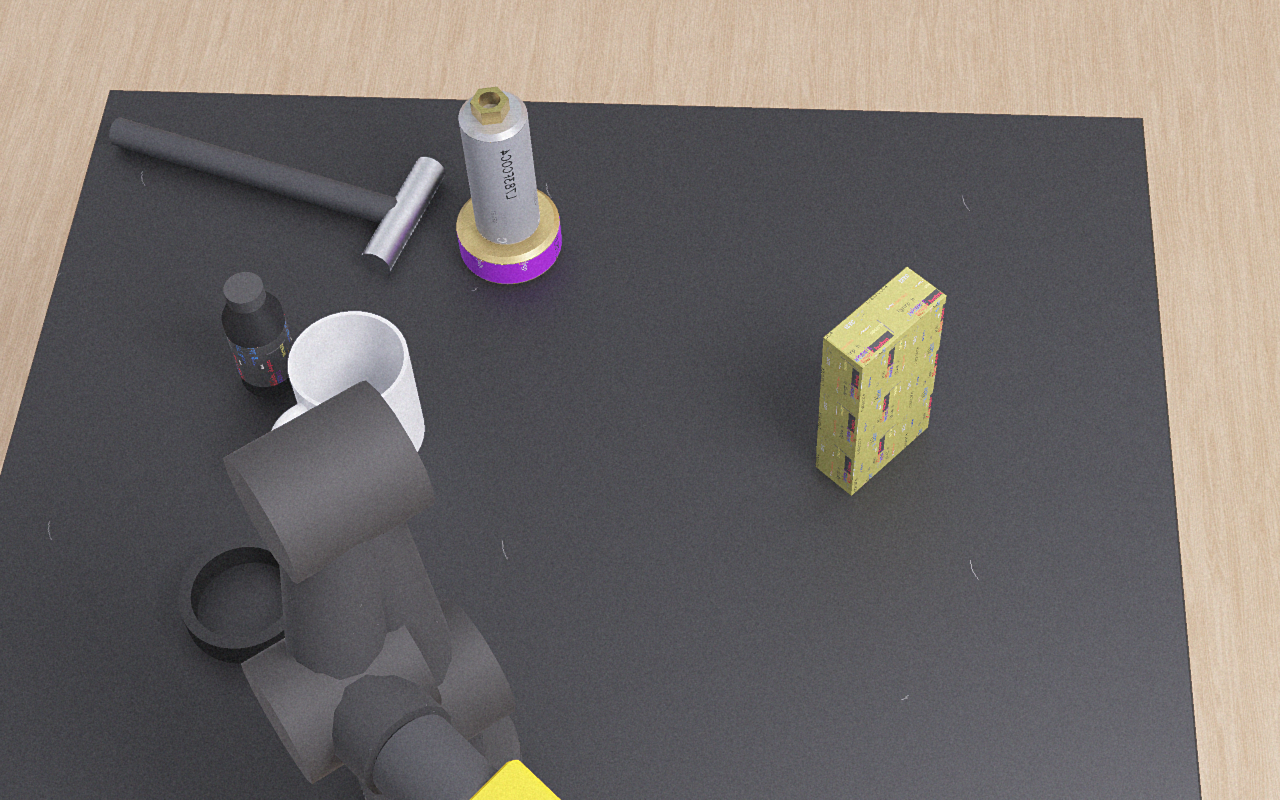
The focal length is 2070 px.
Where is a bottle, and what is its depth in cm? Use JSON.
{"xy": [257, 335], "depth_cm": 158.7}
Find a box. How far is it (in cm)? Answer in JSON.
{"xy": [878, 379], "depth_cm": 147.5}
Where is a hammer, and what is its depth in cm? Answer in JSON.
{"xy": [300, 185], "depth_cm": 174.6}
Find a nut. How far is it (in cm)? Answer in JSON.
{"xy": [486, 99], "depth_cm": 158.9}
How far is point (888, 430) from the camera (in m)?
1.55
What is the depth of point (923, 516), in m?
1.57
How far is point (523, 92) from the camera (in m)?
2.96
